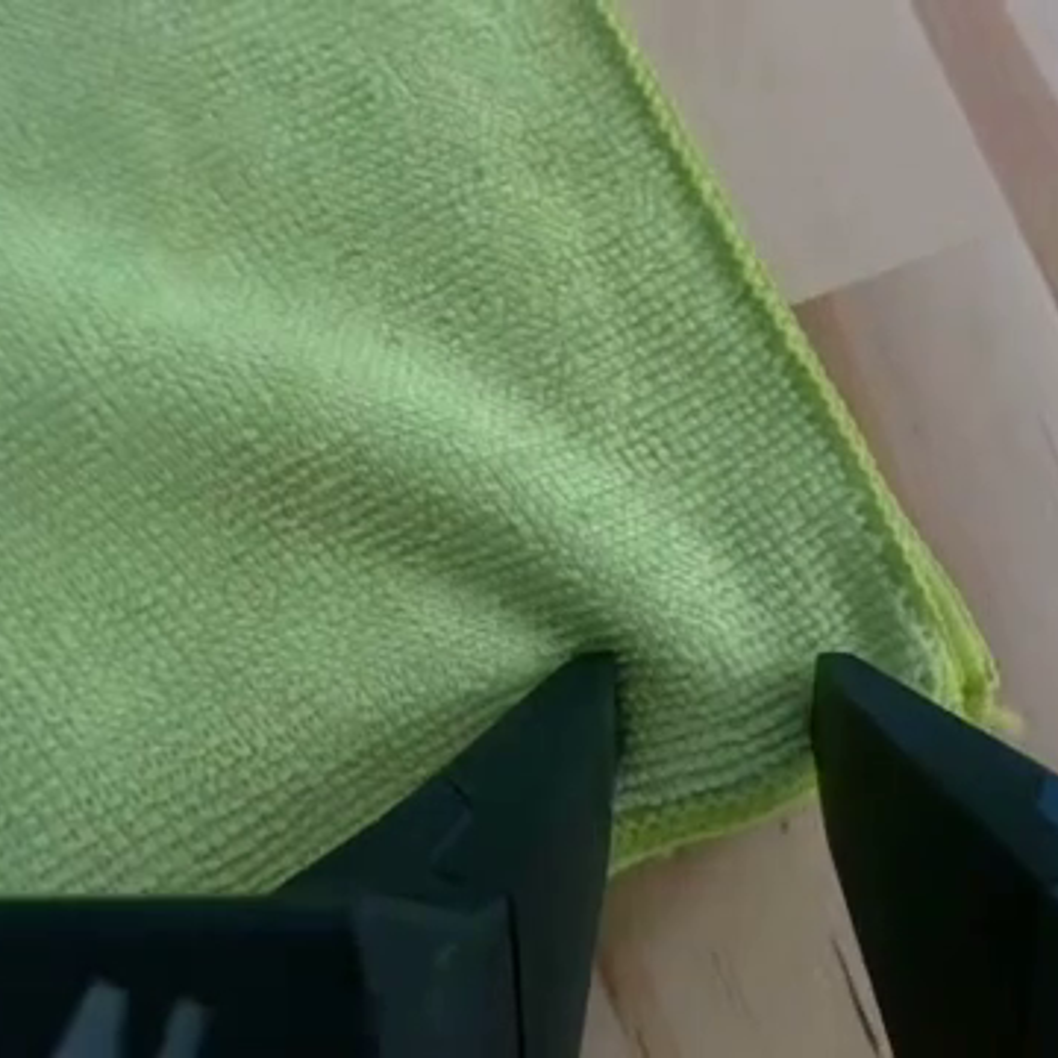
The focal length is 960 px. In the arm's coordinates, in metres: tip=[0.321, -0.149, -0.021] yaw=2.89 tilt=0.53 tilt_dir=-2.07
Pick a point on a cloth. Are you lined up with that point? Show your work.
Cloth: at (700, 692)
Going straight down, the gripper lands at: (716, 696)
Error right in the image ≈ -0.003 m
Error up in the image ≈ 0.000 m
Image right, in the arm's axes = (cos(yaw), sin(yaw)) = (cos(2.89), sin(2.89)) = (-0.969, 0.249)
Image up, in the arm's axes = (-sin(yaw), cos(yaw)) = (-0.249, -0.969)
Move = error right * image right + error up * image up = -0.003 * (-0.969, 0.249) + 0.000 * (-0.249, -0.969) = (0.003, -0.001) m
Goal = tip + move = (0.321, -0.149) + (0.003, -0.001) = (0.324, -0.150) m
Distance to move = sqrt(0.003^2 + (-0.001)^2) = 0.003 m
Lined up (within 0.02 m)? 0.003 < 0.02, so yes
